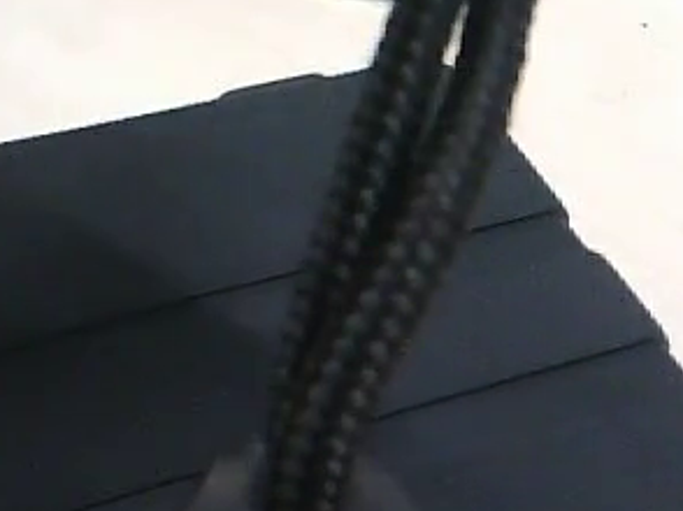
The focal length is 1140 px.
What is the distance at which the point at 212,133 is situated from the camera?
26.0cm

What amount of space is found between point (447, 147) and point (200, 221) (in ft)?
0.464

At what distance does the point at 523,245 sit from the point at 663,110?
0.186m

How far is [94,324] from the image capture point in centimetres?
21.8

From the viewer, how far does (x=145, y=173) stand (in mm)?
248

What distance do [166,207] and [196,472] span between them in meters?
0.066

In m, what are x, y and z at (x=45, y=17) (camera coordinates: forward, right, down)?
(0.397, -0.104, -0.083)

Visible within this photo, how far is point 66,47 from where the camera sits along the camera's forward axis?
38.6 centimetres

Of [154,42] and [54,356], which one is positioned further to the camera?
[154,42]

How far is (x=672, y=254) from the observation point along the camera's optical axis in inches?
14.16

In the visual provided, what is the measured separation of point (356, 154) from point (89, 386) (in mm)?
119

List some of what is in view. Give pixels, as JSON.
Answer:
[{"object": "black cord", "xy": [419, 159]}]

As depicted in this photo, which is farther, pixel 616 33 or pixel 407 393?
pixel 616 33

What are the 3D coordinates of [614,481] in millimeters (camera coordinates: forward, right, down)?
(210, 49, 41)

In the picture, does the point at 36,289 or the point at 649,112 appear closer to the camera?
the point at 36,289

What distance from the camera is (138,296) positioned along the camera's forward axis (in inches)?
8.80

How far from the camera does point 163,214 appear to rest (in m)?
0.240

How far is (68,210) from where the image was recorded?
0.238 meters
